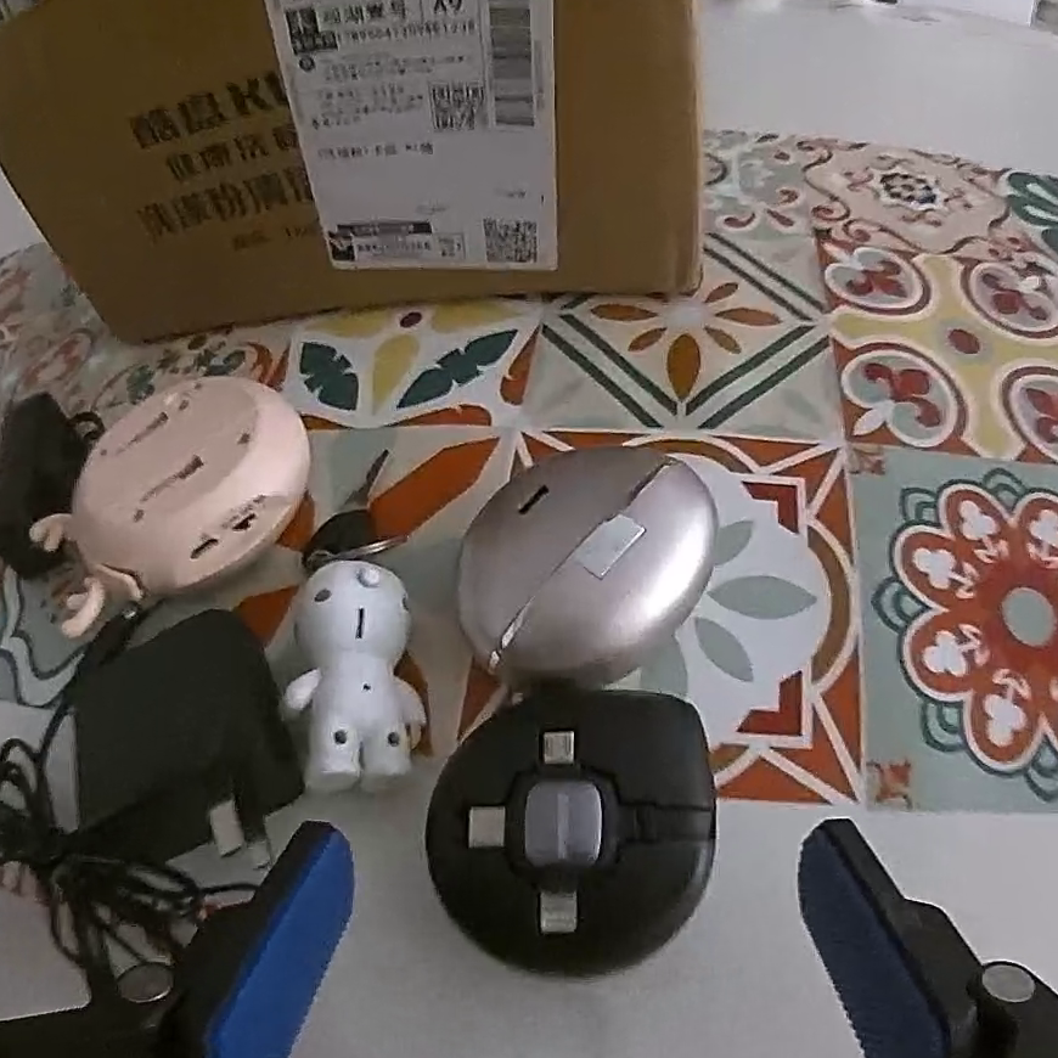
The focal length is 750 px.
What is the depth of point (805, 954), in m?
0.138
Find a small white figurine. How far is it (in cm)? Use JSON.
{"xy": [352, 613], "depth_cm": 15.5}
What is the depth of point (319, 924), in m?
0.096
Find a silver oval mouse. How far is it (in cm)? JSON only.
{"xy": [587, 558], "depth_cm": 14.9}
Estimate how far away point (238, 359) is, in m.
0.240
